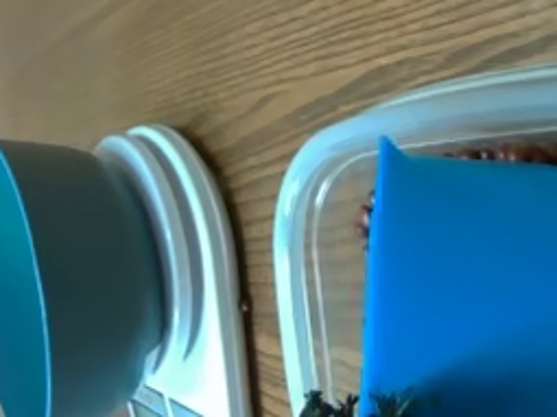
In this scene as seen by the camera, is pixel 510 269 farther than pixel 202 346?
No

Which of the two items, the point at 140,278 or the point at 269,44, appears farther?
the point at 140,278

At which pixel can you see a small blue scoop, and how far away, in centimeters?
(503,350), 11.0 centimeters

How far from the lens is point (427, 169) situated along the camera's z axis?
13.2 cm

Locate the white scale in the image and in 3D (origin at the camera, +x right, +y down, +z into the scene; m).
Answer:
[197,361], at (-0.042, 0.083, 0.398)

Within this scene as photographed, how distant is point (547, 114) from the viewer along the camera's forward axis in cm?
12.5

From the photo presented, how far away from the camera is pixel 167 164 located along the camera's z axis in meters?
0.390

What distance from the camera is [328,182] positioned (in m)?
0.200

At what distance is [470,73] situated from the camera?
0.234 meters

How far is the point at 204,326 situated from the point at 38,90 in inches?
14.75

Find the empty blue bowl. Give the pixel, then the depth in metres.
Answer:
(44,295), 0.324 metres

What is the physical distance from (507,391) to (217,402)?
0.971 feet

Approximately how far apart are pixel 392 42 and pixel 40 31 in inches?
18.40

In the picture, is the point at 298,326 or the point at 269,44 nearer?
the point at 298,326

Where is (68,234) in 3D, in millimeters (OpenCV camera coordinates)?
(-94, 12, 340)

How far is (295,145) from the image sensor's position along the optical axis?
33.0cm

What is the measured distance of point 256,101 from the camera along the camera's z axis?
0.355m

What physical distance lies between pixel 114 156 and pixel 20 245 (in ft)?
0.344

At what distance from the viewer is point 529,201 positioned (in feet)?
0.419

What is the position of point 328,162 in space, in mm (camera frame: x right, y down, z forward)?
(14, -12, 191)
